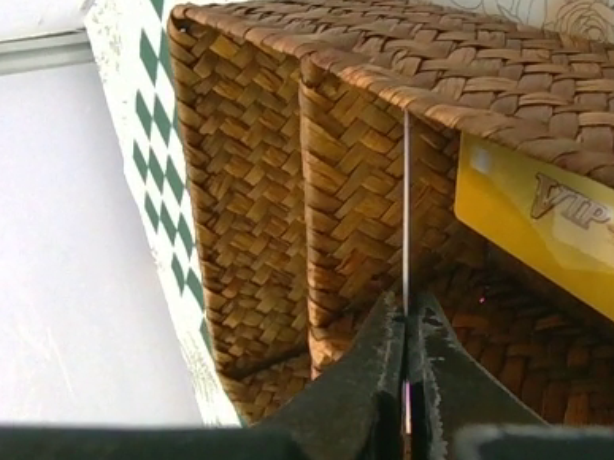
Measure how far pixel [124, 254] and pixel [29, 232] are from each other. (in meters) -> 0.104 meters
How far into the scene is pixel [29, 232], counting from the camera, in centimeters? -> 82.0 centimeters
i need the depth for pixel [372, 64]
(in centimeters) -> 17.3 centimeters
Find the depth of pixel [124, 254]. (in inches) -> 33.9 inches
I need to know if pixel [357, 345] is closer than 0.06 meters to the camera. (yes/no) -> No
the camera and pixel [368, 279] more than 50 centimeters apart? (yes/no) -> No
